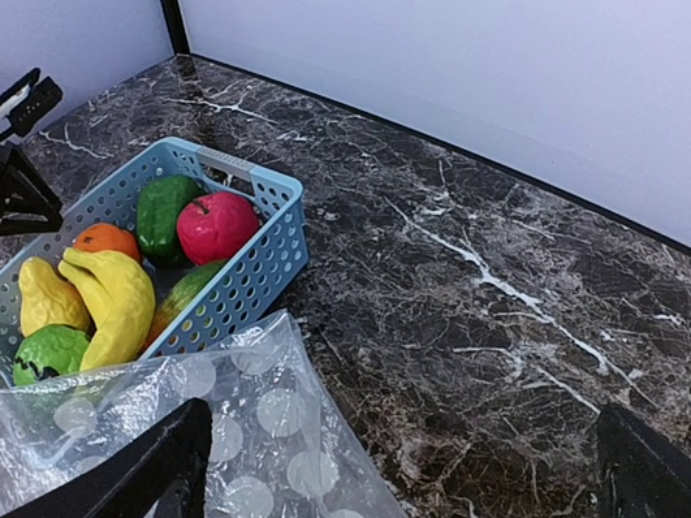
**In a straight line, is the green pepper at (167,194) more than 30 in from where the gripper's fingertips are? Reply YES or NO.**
NO

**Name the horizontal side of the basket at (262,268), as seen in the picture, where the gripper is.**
right

